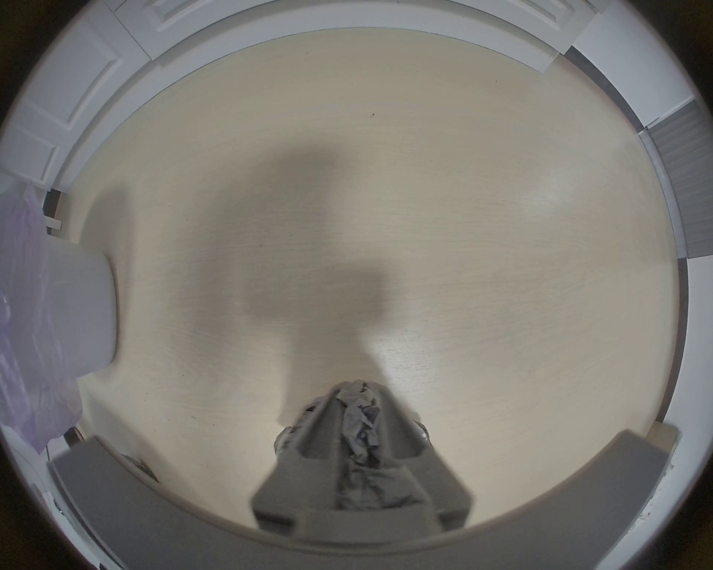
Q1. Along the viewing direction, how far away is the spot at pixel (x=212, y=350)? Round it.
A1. The distance between the lens and the spot at pixel (x=212, y=350) is 5 inches.

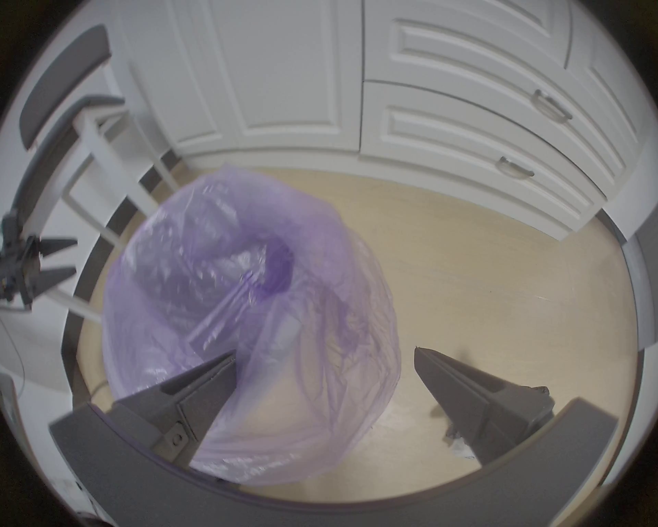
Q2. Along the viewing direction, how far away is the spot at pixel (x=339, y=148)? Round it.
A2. The distance between the lens and the spot at pixel (x=339, y=148) is 17 inches.

